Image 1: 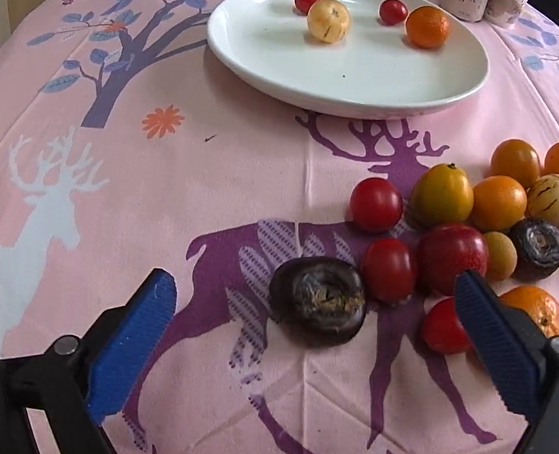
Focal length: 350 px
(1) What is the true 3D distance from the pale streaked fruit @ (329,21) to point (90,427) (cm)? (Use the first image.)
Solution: around 32.3 cm
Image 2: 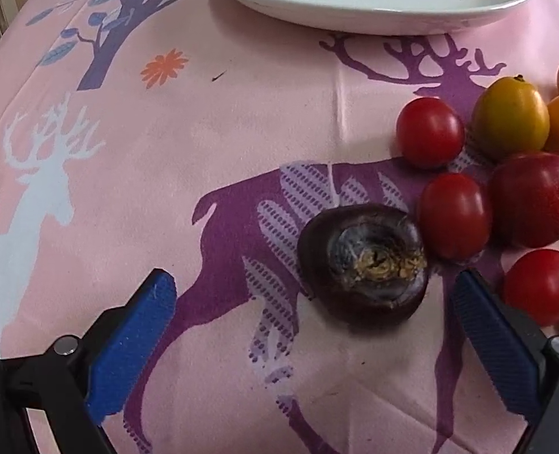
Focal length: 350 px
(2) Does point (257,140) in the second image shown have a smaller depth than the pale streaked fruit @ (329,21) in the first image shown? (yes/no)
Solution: yes
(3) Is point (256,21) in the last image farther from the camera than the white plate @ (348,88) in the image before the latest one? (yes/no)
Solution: no
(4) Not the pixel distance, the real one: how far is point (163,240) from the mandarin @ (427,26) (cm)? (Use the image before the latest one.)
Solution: around 29.5 cm
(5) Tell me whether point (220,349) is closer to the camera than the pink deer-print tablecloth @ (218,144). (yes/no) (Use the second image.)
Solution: yes
